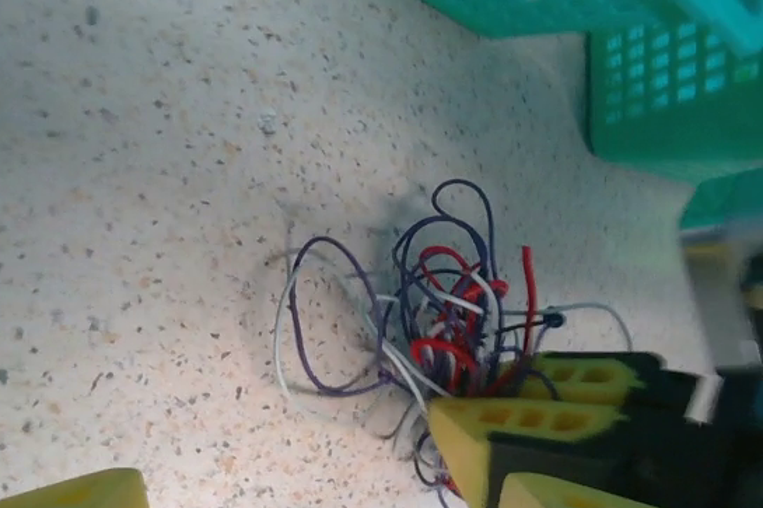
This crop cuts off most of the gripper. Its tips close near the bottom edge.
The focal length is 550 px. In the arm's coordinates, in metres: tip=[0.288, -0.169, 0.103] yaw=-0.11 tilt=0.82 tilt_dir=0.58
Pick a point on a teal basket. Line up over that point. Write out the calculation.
Teal basket: pixel (674, 100)
Spot straight below the gripper: (130, 414)
Offset right in the image ≈ 0.256 m
Offset up in the image ≈ 0.140 m
Image right, in the arm's axes = (cos(yaw), sin(yaw)) = (cos(-0.11), sin(-0.11)) = (0.994, -0.110)
Image up, in the arm's axes = (-sin(yaw), cos(yaw)) = (0.110, 0.994)
Move = offset right · image right + offset up · image up = 0.256 · (0.994, -0.110) + 0.140 · (0.110, 0.994) = (0.270, 0.111) m
Target = tip + move = (0.288, -0.169) + (0.270, 0.111) = (0.558, -0.058) m
Distance to move = √(0.270² + 0.111²) = 0.292 m
Lined up already (within 0.02 m)? 0.292 ≥ 0.02, so no
